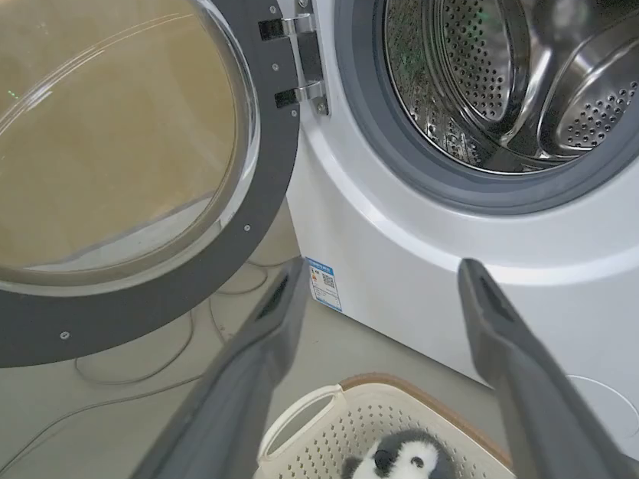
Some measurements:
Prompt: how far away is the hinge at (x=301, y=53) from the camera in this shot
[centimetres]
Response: 45.3 cm

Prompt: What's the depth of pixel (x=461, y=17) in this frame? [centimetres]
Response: 66.7 cm

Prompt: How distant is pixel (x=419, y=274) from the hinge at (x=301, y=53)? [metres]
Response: 0.313 m

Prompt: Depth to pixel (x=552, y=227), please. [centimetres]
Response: 35.6 cm

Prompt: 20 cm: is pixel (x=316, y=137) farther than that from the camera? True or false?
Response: true

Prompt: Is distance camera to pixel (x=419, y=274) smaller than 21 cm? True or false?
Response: false

